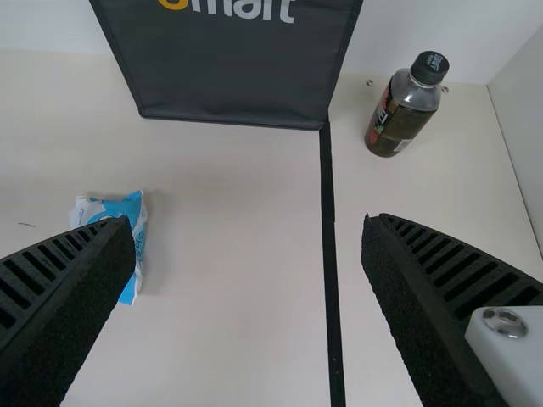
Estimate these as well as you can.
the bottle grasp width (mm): 71
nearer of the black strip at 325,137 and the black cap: black cap
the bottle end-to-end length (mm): 165
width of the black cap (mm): 39
